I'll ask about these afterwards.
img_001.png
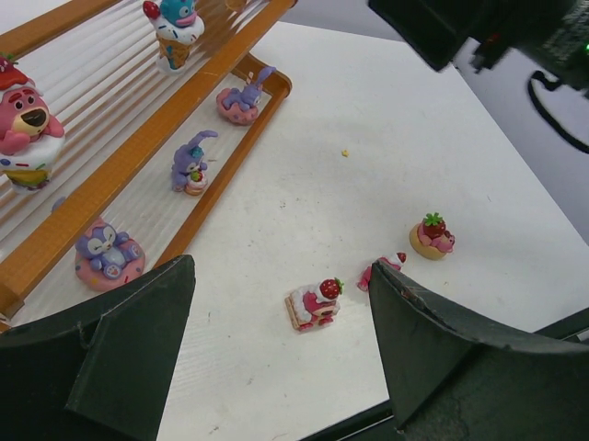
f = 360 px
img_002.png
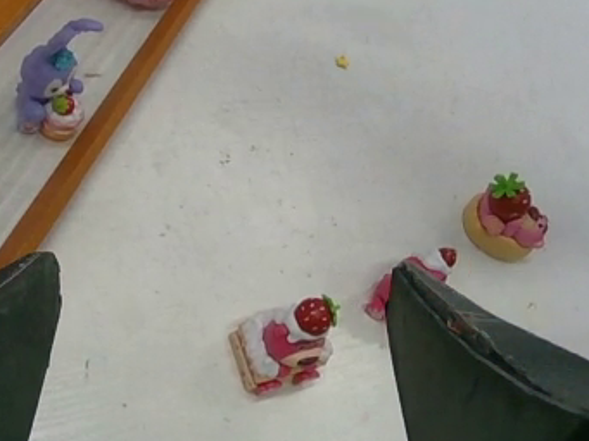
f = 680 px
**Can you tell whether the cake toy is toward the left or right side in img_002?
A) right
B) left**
A

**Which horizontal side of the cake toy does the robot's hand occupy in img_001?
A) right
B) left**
B

